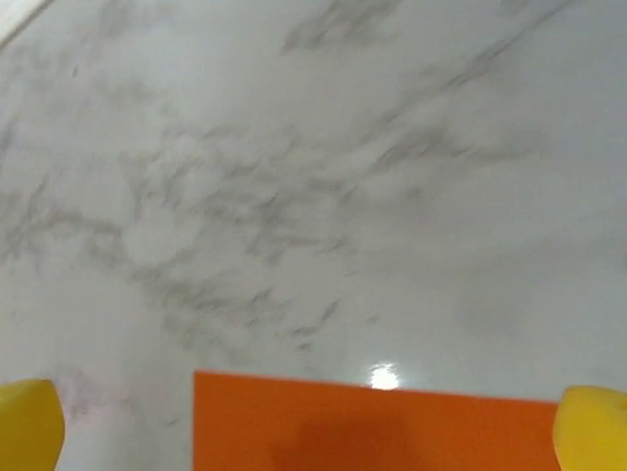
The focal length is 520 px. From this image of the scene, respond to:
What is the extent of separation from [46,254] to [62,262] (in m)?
0.03

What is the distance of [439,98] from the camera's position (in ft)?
0.70

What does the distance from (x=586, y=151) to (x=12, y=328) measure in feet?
1.44

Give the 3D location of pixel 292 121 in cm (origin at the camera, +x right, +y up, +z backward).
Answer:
(-1.0, 5.8, -26.2)

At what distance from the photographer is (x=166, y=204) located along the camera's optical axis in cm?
32.0

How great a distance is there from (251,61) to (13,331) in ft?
1.01

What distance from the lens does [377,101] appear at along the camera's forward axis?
9.15 inches

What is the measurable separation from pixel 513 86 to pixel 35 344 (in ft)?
1.26

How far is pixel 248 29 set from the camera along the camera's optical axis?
29.1cm

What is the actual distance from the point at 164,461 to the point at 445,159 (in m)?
0.22

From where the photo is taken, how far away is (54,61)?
1.445 ft

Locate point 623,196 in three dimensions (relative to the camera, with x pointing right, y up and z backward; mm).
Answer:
(102, 13, -170)

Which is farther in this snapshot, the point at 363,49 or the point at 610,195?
the point at 363,49

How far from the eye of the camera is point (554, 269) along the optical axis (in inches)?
7.12

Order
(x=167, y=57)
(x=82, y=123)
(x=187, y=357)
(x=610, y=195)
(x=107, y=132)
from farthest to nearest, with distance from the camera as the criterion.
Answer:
1. (x=82, y=123)
2. (x=107, y=132)
3. (x=167, y=57)
4. (x=187, y=357)
5. (x=610, y=195)

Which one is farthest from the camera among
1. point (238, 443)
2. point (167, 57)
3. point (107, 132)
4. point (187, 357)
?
point (107, 132)

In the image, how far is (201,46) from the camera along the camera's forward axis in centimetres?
31.5

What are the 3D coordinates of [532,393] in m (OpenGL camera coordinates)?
(0.075, -0.054, -0.181)

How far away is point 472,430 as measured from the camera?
193 mm

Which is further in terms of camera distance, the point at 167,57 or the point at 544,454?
the point at 167,57

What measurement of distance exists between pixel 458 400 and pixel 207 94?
0.22 m

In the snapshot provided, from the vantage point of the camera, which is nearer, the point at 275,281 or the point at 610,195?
the point at 610,195

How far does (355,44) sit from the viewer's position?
24.4 cm
